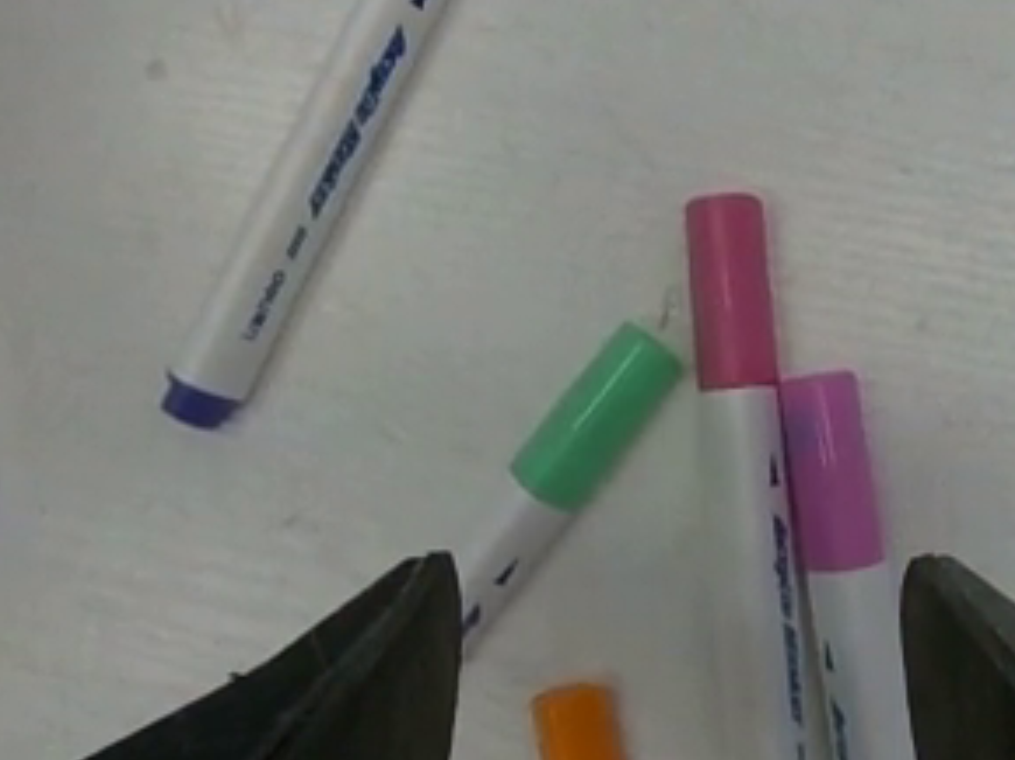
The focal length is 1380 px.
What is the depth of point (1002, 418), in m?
0.219
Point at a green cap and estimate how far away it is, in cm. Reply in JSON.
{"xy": [596, 418], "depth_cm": 21.7}
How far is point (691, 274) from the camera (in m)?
0.220
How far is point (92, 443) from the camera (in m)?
0.232
